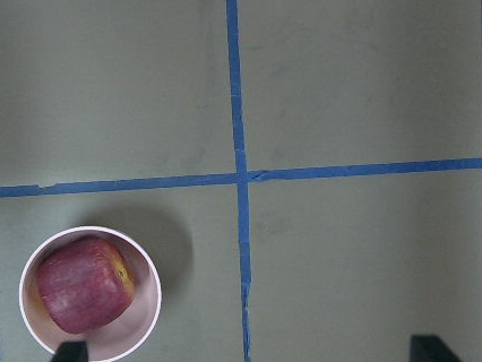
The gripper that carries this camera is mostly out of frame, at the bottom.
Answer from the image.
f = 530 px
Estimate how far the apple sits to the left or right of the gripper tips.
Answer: Left by 11.5 cm
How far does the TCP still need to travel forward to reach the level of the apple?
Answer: 26.7 cm
